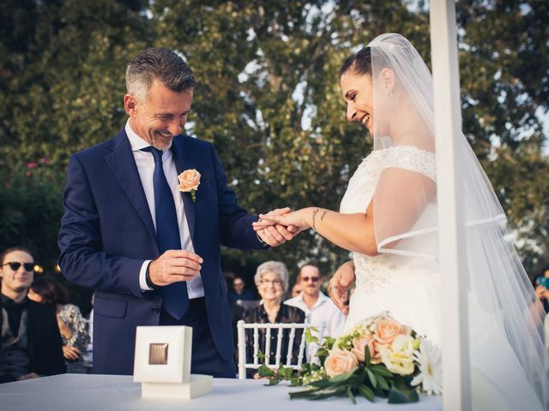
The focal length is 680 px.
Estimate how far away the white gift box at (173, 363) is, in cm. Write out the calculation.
Endpoints: (133, 377), (212, 378)
True span: about 24.0 cm
Span in pixels = sqrt((212 - 133)^2 + (378 - 377)^2) = 79 px
Depth = focal length * true span / span in pixels = 680 * 24.0 / 79 = 206.6 cm
